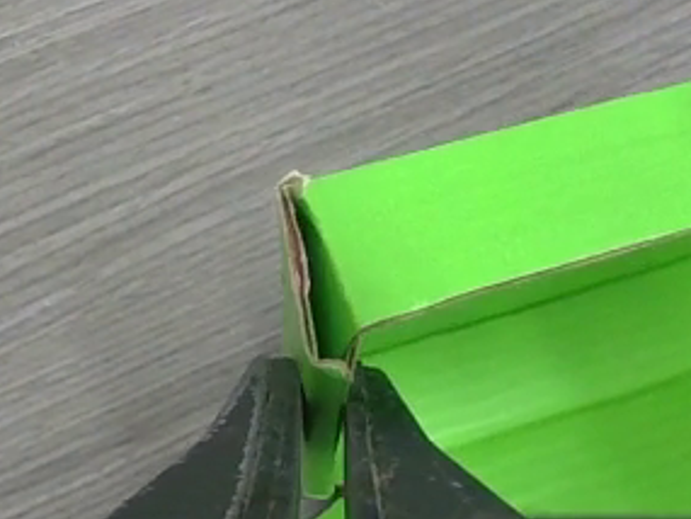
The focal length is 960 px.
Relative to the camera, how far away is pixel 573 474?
18.8 cm

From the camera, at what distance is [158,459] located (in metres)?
0.191

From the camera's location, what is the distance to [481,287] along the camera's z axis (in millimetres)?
118

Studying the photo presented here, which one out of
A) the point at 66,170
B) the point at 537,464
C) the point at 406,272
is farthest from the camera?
the point at 66,170

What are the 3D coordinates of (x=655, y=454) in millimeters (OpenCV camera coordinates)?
(62, 39, 190)

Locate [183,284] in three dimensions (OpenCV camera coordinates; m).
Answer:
(-0.035, 0.005, 0.204)

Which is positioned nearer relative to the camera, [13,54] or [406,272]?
[406,272]

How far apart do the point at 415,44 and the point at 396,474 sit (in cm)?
14.8

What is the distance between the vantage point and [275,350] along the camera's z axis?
20.0 cm

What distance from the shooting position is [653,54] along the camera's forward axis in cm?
22.7

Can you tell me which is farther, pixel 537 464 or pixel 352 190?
pixel 537 464

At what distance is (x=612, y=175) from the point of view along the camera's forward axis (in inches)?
4.96

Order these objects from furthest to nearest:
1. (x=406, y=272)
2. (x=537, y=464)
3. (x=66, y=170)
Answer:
(x=66, y=170) > (x=537, y=464) > (x=406, y=272)

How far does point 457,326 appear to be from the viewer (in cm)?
19.7

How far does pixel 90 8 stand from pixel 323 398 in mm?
135

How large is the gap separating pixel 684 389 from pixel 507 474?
4.2cm

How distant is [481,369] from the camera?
19.4 centimetres

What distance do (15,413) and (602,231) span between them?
12.8 cm

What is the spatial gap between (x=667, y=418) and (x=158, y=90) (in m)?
0.132

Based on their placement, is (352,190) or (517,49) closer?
(352,190)

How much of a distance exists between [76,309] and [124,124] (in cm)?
4.4

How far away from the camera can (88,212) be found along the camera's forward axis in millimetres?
209

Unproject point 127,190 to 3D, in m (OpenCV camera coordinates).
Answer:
(-0.048, -0.015, 0.211)
